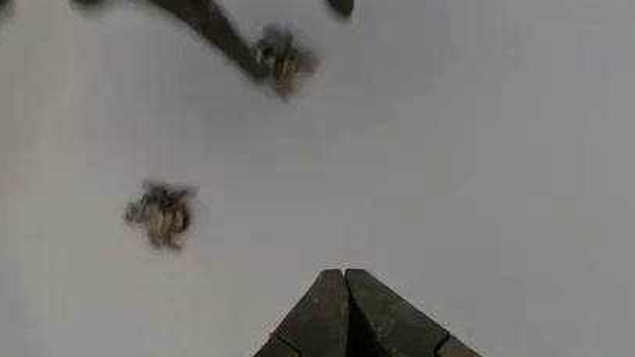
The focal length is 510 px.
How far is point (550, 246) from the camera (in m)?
0.187
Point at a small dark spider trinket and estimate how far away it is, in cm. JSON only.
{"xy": [157, 213], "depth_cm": 20.9}
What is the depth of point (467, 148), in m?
0.198
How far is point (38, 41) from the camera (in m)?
0.233
